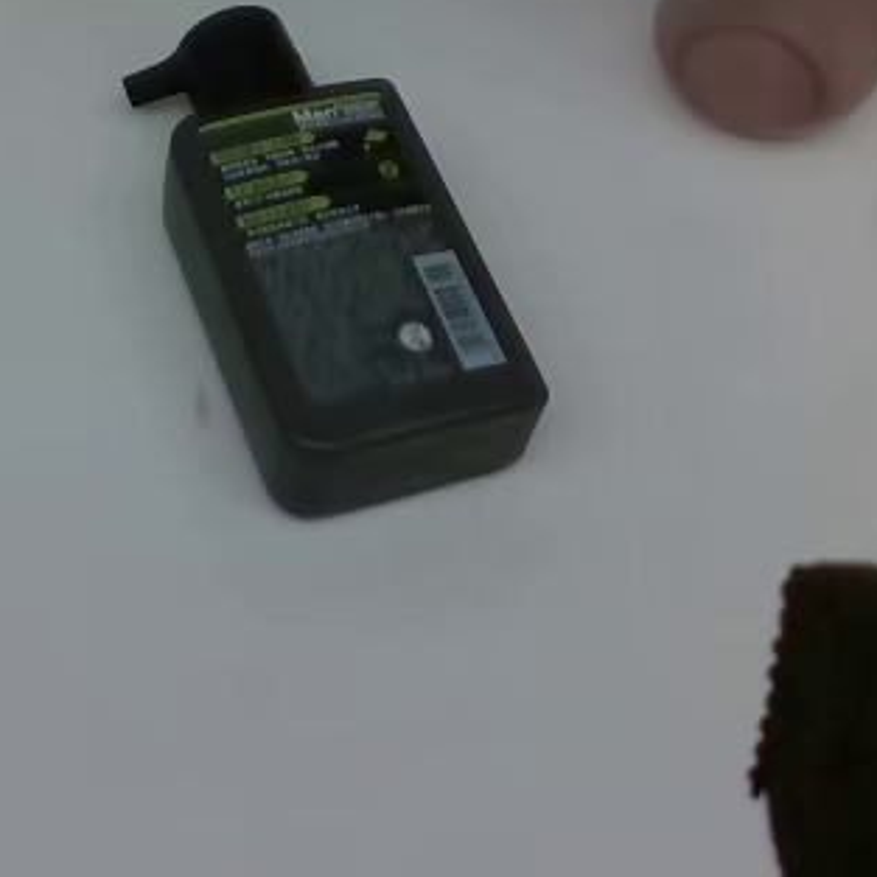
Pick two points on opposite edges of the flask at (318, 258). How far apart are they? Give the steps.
Actual size ≈ 6.8 cm
Edge pixels: (197, 308), (453, 203)
Apparent size = √((453 − 197)² + (308 − 203)²) = 277 px
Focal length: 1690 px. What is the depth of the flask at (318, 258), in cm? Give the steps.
Depth = focal length × actual size ÷ apparent size = 1690 × 6.8 ÷ 277 = 41.5 cm
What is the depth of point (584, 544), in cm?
40.1
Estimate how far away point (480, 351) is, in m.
0.387
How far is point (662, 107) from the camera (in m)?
0.488
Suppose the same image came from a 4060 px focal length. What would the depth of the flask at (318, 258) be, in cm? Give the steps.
Depth = focal length × actual size ÷ apparent size = 4060 × 6.8 ÷ 277 = 99.7 cm
